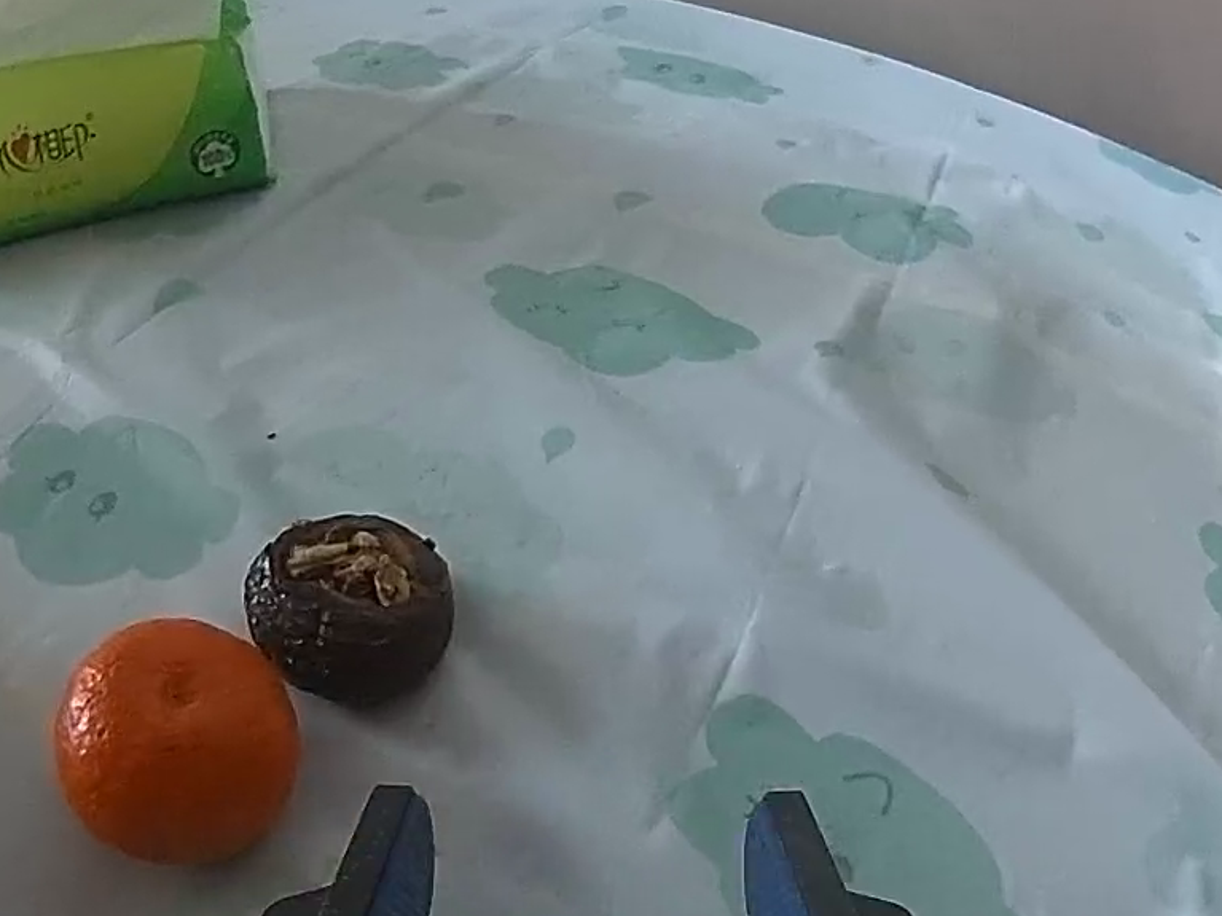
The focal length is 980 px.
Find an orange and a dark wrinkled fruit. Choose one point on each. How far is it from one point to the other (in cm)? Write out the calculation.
Orange: pixel (176, 735), depth ≈ 12.8 cm
Dark wrinkled fruit: pixel (343, 598), depth ≈ 15.5 cm
Difference across the image ≈ 2.6 cm
Depth difference = 15.5 - 12.8 = 2.7 cm
Straight-line distance = √(difference across the image² + depth difference²) = √(2.6² + 2.7²) = 3.7 cm
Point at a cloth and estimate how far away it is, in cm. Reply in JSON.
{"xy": [1184, 620], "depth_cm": 18.4}
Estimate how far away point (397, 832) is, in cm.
10.6
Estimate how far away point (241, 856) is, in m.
0.144
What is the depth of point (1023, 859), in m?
0.148
